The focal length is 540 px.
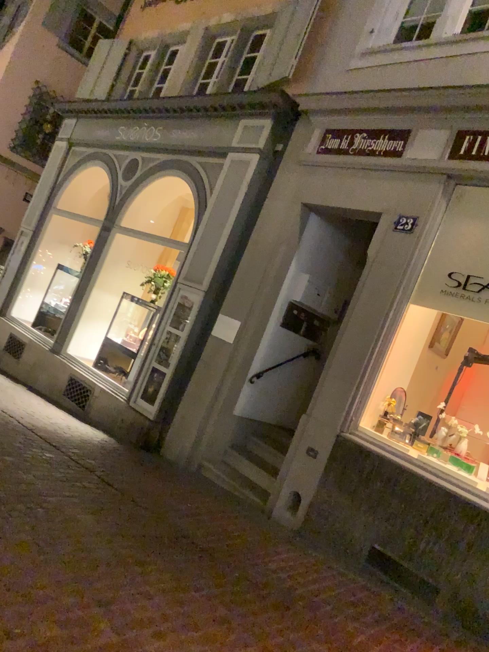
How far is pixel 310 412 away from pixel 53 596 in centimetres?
291

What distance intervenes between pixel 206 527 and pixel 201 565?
774mm

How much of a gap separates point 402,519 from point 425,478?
363 millimetres

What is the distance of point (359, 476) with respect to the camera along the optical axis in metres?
4.45

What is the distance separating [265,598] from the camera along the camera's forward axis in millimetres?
3252

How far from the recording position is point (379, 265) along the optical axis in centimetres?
494

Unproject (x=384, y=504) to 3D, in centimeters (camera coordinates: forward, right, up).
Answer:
(425, 111, -146)

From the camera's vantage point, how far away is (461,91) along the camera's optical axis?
4590mm

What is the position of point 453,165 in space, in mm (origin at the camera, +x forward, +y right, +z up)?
(4637, 1800, 1319)

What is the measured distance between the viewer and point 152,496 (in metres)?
4.51

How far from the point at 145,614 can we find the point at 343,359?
2886mm

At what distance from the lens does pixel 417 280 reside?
4.75 m

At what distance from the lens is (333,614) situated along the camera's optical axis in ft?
11.0

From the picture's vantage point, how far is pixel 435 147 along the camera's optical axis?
4.82m

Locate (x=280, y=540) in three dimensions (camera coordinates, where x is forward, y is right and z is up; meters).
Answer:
(4.39, 0.30, -1.80)

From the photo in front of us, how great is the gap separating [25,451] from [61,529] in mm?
1513

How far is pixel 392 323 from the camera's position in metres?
4.77
